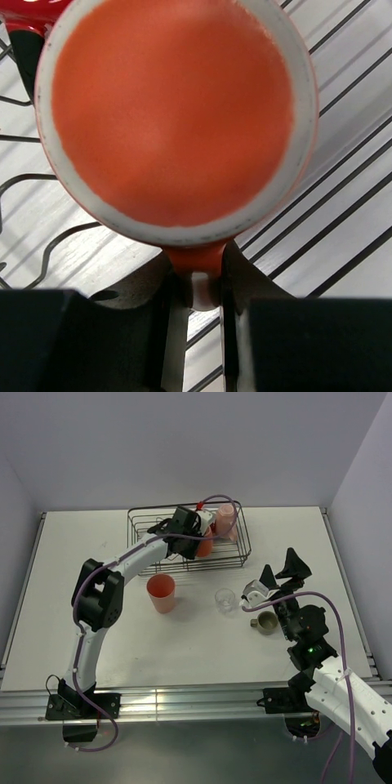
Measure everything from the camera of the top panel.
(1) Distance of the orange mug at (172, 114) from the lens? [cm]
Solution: 7.3
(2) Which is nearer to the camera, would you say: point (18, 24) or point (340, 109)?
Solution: point (18, 24)
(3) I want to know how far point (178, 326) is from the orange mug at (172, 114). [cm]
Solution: 6.1
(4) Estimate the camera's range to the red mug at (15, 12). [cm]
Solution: 10.9
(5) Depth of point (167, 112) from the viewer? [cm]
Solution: 7.3
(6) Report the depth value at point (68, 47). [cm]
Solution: 7.4
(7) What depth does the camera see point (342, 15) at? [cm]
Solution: 19.5
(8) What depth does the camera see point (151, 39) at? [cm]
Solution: 7.1
